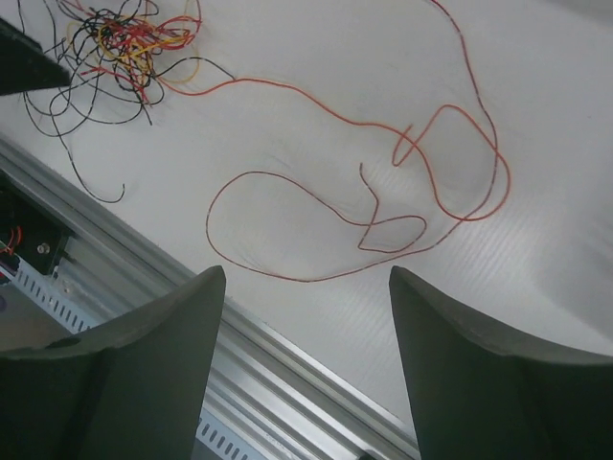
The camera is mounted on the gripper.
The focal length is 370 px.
Tell me how far into the scene point (374, 436) sits, measured from the camera.
=> 36 cm
Tell me how far into the scene point (551, 50) sits, measured from the camera.
=> 29 cm
Tell me how far into the scene point (216, 51) sits, measured from the camera.
=> 36 cm
Tell me how far into the scene point (470, 23) sits, measured from the camera.
=> 30 cm
Tell me how far into the scene point (113, 338) sits, measured from the camera.
=> 8 cm
